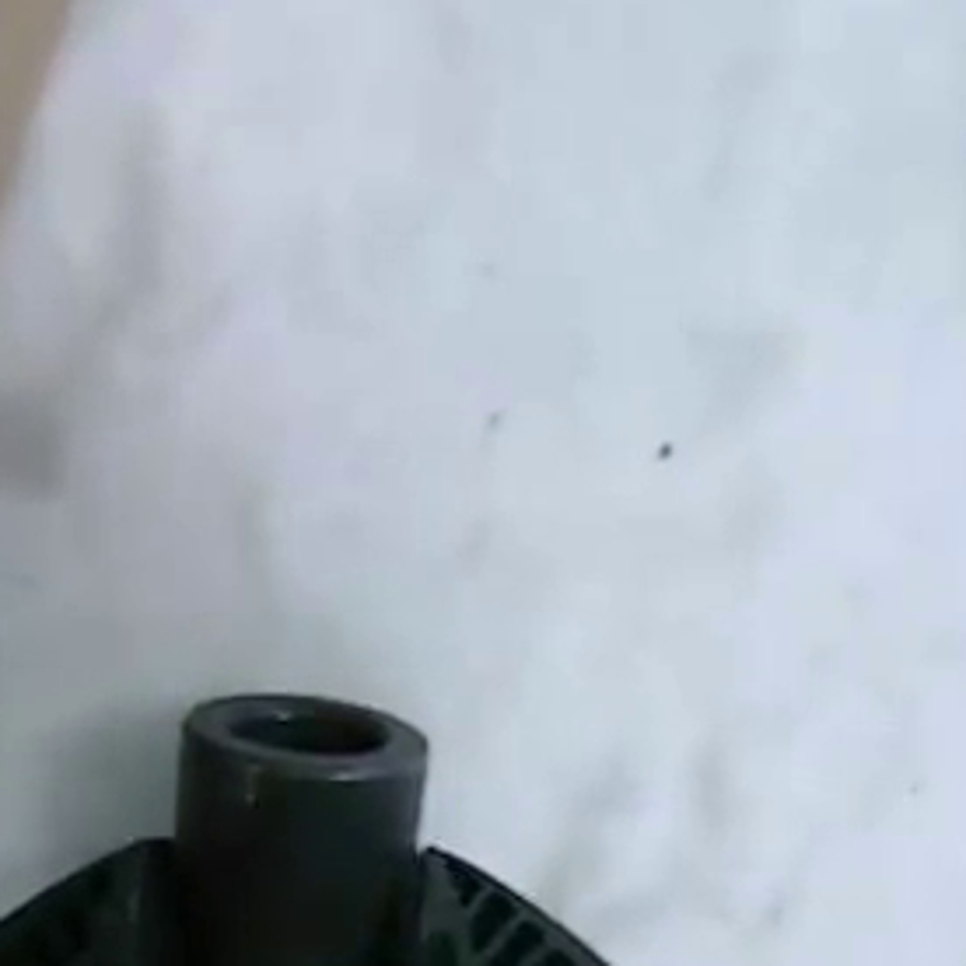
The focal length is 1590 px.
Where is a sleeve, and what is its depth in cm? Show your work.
Location: (302, 778)
Edge pixels: (185, 941), (405, 958)
Size in pixels = √((405 - 185)² + (958 - 941)²) = 221 px
Actual size ≈ 1.6 cm
Distance = focal length × actual size / size in pixels = 1590 × 1.6 / 221 = 11.5 cm
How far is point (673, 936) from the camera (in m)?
0.135
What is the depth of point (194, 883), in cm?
11.7
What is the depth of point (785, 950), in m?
0.135
